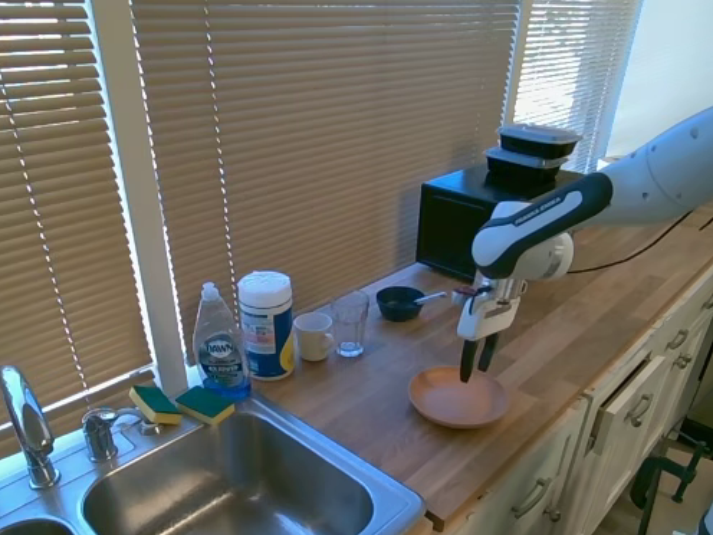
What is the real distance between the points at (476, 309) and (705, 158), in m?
0.420
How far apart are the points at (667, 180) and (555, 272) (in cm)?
26.1
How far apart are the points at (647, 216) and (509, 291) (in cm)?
30.6
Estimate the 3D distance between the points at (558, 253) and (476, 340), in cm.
21.8
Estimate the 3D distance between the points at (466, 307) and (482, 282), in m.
0.066
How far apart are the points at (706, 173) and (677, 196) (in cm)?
4.3
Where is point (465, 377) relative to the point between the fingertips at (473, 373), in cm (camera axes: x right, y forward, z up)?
-2.8, -3.9, -0.6
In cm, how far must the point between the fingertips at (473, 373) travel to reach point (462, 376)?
4.9
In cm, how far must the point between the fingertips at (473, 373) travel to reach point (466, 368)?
5.6
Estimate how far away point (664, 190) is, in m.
0.747
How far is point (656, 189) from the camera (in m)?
0.755
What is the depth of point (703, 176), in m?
0.710
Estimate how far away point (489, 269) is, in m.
0.949
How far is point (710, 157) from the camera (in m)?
0.694
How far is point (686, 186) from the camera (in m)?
0.728
